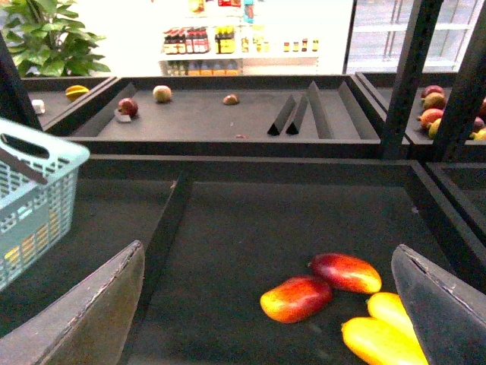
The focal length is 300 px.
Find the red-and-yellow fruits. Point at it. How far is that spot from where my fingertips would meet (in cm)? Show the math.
Where the fingertips would meet: at (266, 254), depth ≈ 10.0 cm
Red-and-yellow fruits: at (322, 286), depth ≈ 50.9 cm
Ahead = object depth − fingertip depth = 50.9 − 10.0 = 40.9 cm
Right of the fingertips ≈ 12.6 cm
Down from the fingertips ≈ 14.6 cm
Distance = √(ahead² + right² + down²) = √(40.9² + 12.6² + 14.6²) = 45.2 cm
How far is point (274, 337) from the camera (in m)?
0.478
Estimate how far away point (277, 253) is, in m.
0.631
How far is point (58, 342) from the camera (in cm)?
6.1
